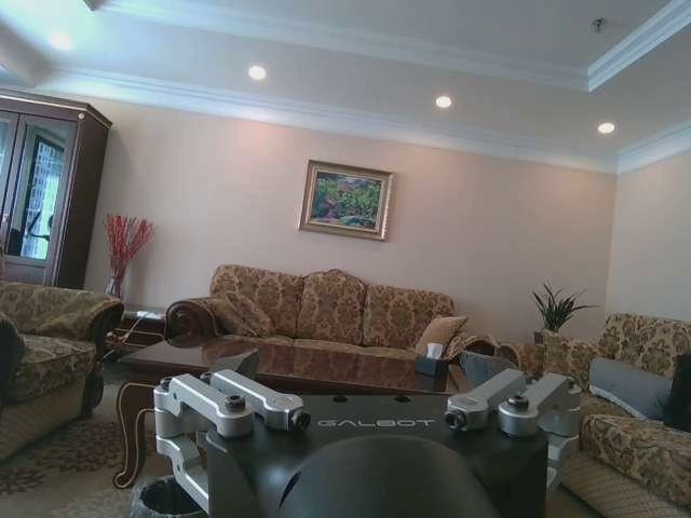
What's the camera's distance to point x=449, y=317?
3.28 meters
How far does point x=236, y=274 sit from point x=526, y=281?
2.65 meters
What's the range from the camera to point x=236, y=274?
3.51 meters
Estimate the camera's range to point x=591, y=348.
2.55 meters
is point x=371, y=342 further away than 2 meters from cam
yes
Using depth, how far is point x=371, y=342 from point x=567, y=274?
2.05 meters
